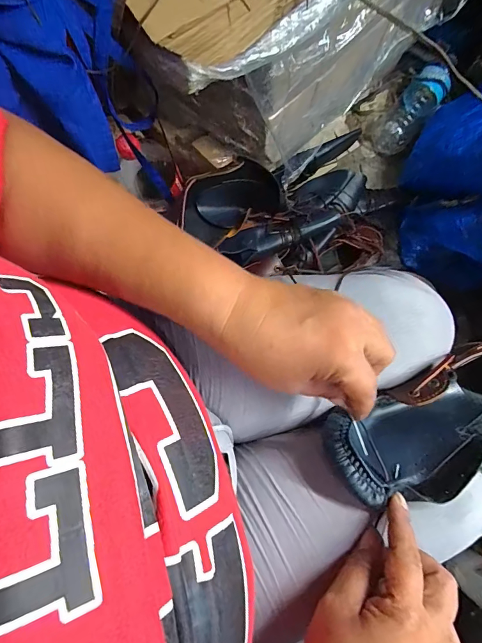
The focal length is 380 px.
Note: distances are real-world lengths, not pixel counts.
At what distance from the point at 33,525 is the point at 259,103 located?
49.4 centimetres

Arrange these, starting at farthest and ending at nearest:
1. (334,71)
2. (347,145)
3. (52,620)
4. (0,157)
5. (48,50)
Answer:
(347,145) > (334,71) > (48,50) > (0,157) > (52,620)

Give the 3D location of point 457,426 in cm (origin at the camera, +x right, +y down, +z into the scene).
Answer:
(17.3, 8.4, 30.4)

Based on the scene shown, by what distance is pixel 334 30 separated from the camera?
432 mm

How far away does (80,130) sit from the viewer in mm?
396

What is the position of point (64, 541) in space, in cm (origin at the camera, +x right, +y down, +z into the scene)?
(-6.0, 7.5, 12.9)

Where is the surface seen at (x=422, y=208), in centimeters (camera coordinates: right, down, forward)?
(34.5, -21.4, 72.3)

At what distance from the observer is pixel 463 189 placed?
63.6 centimetres

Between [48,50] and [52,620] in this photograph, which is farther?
[48,50]

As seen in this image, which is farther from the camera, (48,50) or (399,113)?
(399,113)

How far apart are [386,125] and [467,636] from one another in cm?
91.1

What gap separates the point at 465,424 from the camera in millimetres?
305

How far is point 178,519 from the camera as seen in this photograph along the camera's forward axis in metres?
0.190

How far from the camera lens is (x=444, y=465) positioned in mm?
284

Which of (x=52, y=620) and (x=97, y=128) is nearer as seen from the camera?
(x=52, y=620)

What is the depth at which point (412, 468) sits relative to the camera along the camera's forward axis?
0.290 meters

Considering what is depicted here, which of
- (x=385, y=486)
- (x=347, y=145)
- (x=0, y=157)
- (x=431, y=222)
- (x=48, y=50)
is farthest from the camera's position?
(x=347, y=145)

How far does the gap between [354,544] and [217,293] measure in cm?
20.9

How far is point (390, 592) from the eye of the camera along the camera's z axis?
23.3cm

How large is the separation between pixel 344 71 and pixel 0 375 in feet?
2.022

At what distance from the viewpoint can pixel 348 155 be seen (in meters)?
0.832

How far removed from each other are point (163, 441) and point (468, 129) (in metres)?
0.714

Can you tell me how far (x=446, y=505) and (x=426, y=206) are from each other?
0.590m
